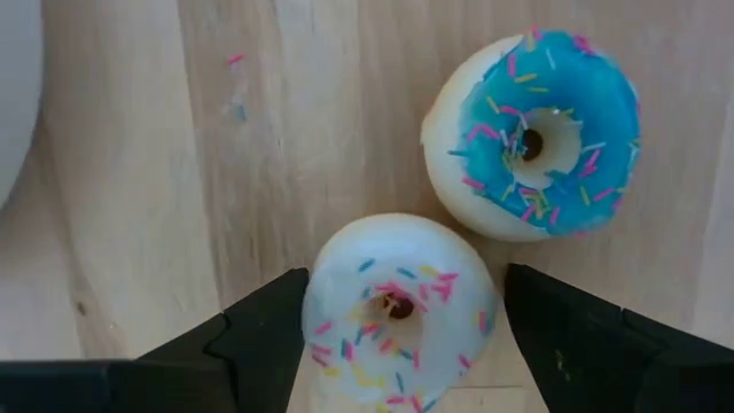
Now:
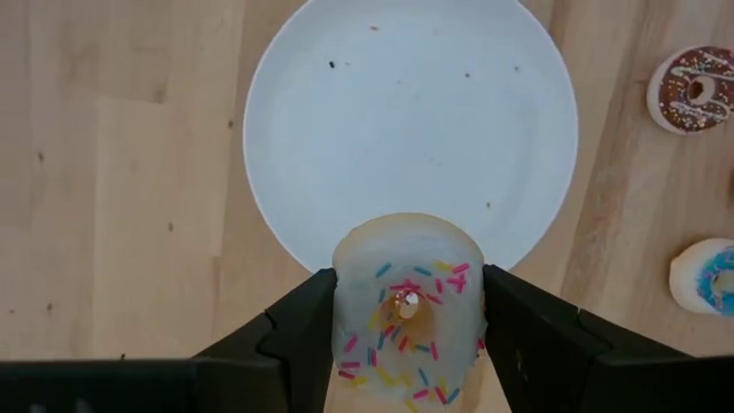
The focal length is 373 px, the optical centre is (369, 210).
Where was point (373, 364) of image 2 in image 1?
moved
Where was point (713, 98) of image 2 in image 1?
out of view
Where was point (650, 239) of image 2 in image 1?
[368, 85]
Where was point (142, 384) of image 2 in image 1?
on the gripper
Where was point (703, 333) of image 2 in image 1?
hidden
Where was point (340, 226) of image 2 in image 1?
out of view
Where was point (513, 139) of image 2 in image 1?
out of view
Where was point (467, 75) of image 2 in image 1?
out of view
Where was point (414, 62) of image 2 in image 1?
out of view
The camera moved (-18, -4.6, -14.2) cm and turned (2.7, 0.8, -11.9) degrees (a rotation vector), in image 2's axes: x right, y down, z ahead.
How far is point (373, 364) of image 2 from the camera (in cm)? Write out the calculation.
Match in image 1: it moved, so can't triangulate
Depth ~ 9.4 cm
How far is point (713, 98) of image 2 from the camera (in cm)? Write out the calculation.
Match in image 1: out of view, so can't triangulate
Depth ~ 20.9 cm
